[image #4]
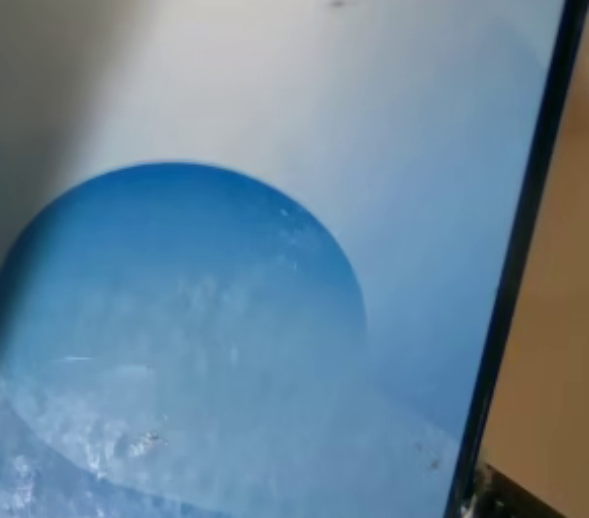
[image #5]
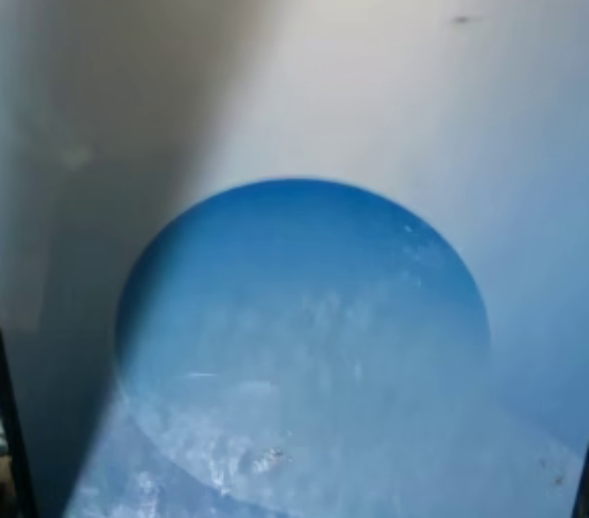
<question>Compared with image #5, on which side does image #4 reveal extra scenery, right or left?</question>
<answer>right</answer>
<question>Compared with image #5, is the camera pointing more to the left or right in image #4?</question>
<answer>right</answer>
